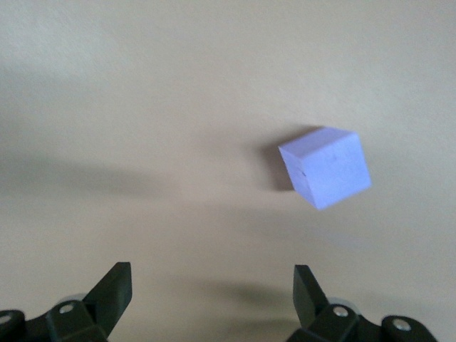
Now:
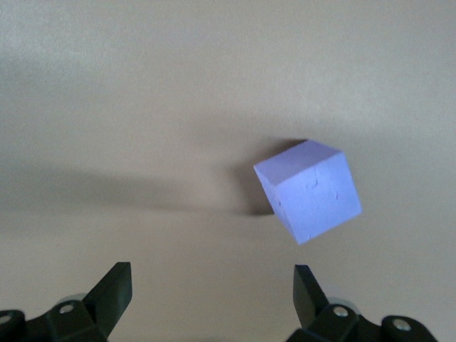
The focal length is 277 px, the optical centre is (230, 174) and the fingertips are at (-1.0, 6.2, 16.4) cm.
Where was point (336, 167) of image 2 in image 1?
[351, 146]
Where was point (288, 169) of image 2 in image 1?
[310, 146]
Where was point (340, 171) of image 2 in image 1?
[354, 149]
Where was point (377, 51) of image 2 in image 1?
[385, 53]
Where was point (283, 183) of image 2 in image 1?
[307, 157]
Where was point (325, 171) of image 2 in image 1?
[342, 148]
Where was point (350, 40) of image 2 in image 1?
[362, 43]
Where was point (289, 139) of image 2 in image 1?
[309, 125]
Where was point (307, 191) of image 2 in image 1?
[327, 164]
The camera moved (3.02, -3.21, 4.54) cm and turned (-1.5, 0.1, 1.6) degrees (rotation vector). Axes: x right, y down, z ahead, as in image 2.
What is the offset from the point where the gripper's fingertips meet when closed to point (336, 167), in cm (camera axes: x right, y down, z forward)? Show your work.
Match in image 1: (351, 146)
Lens distortion: small
With the camera's turn undone = (351, 146) rotated by (1.5, -0.1, -1.6) degrees = (350, 135)
Shift in y = 135 - 167 = -32 px
Pixels from centre = 135 - 174 = -39 px
Depth = (focal length * move down - pixels from centre * move ahead) / shift = (277 * (-3.21) - (-39) * 4.54) / (-32) = (-889.17 - (-177.06)) / (-32) = -712.11 / (-32) = 22.3 cm
Right of the camera = (x - centre x) * depth / focal length = (336 - 230) * 22.3 / 277 = 8.5 cm
Down from the camera = (y - centre y) * depth / focal length = (167 - 174) * 22.3 / 277 = -0.6 cm
Offset = (right, down, depth) - fingertips = (8.5, -0.6, 22.3) - (-1.0, 6.2, 16.4) = (9.5, -6.8, 5.9) cm
Between the fingers? no
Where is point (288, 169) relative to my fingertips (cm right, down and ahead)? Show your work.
Match in image 1: (310, 146)
Lens distortion: small
With the camera's turn undone = (310, 146) rotated by (1.5, -0.1, -1.6) degrees = (309, 136)
Shift in y = 136 - 169 = -33 px
Pixels from centre = 136 - 174 = -38 px
Depth = (focal length * move down - pixels from centre * move ahead) / shift = (277 * (-3.21) - (-38) * 4.54) / (-33) = (-889.17 - (-172.52)) / (-33) = -716.65 / (-33) = 21.7 cm
Right of the camera = (x - centre x) * depth / focal length = (288 - 230) * 21.7 / 277 = 4.5 cm
Down from the camera = (y - centre y) * depth / focal length = (169 - 174) * 21.7 / 277 = -0.4 cm
Offset = (right, down, depth) - fingertips = (4.5, -0.4, 21.7) - (-1.0, 6.2, 16.4) = (5.5, -6.6, 5.3) cm
Between the fingers? no
